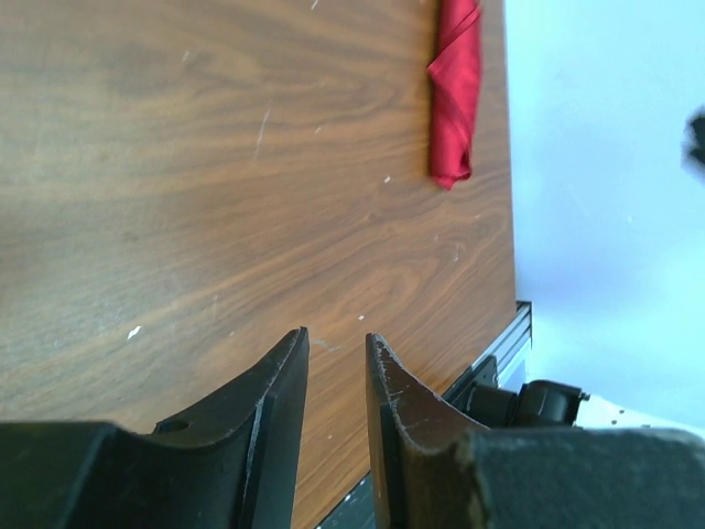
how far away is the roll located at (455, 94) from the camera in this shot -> 19 inches
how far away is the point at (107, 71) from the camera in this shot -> 9 inches
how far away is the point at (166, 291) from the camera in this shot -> 10 inches
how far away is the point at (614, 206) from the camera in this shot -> 27 inches
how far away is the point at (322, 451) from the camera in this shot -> 15 inches
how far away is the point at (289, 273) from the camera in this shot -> 13 inches
